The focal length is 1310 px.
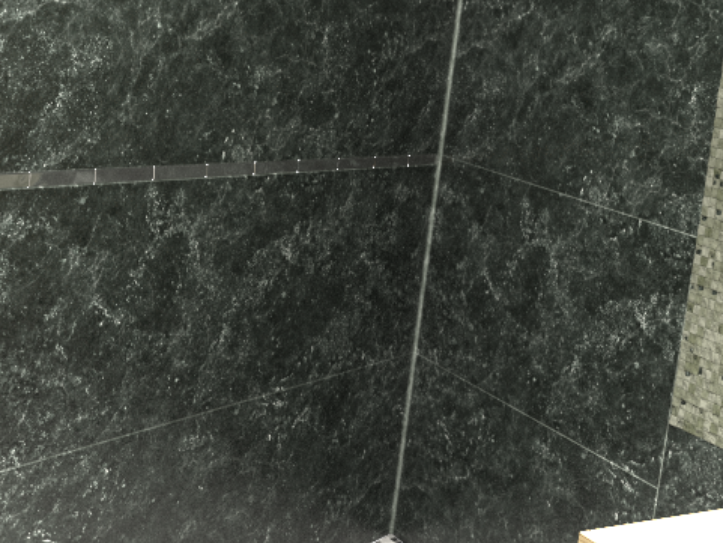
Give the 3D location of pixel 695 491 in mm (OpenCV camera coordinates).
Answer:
(682, 456, 2659)

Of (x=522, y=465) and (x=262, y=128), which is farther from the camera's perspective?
(x=522, y=465)

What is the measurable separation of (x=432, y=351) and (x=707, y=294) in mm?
1093

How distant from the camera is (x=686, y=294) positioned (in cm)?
268

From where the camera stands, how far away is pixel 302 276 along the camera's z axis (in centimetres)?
317

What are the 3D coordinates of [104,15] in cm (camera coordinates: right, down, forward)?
(-46, -47, 252)

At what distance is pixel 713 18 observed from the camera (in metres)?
2.60

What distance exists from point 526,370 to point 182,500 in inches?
32.8

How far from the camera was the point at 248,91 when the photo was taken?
288cm

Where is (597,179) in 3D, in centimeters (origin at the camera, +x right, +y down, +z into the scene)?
(53, -21, 295)

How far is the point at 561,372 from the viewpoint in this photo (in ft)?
10.1

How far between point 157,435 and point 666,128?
1245 mm

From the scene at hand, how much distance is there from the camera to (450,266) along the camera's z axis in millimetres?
3498

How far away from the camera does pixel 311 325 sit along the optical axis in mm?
3244

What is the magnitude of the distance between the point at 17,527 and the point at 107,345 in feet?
1.20

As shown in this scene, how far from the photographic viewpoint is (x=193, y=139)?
9.10 ft

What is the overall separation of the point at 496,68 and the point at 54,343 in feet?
4.28

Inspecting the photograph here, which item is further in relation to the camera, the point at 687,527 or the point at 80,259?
the point at 80,259

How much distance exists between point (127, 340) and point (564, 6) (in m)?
1.23

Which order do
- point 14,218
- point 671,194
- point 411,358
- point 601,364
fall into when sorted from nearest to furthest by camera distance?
point 14,218 < point 671,194 < point 601,364 < point 411,358

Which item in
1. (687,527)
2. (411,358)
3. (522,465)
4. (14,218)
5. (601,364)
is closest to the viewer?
(687,527)

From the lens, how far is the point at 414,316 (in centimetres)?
361

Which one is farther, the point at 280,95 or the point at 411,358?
the point at 411,358
